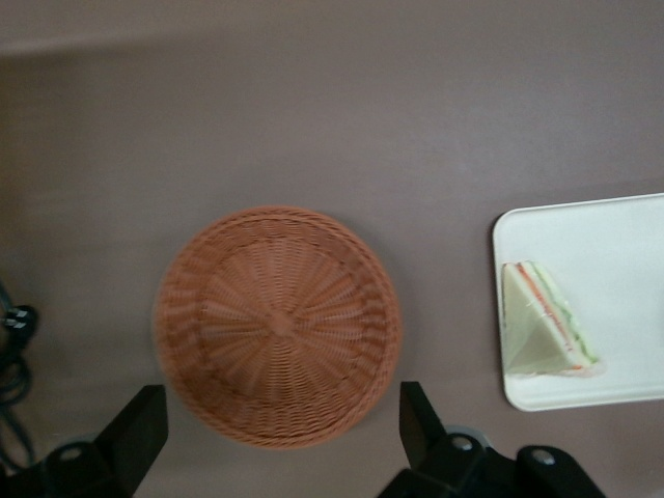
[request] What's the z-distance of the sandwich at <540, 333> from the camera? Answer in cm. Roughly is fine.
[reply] 48 centimeters.
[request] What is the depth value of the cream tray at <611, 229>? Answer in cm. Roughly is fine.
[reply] 51 centimeters.
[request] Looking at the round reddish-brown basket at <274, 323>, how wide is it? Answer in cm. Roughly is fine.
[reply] 29 centimeters.
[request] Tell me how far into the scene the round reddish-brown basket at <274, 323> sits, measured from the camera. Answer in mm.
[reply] 522 millimeters.
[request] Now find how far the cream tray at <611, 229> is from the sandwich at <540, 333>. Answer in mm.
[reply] 169 millimeters.
